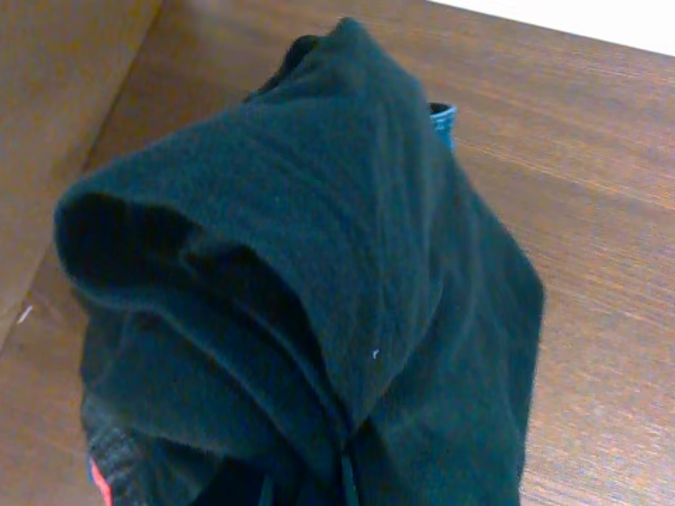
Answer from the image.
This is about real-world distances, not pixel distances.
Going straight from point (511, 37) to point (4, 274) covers 52.4 centimeters.
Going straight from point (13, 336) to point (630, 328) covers 55.0 centimeters.
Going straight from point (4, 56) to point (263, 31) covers 23.6 centimeters.
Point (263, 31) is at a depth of 46.9 centimeters.
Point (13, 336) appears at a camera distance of 41.4 centimeters.
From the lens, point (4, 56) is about 33.9 centimeters away.
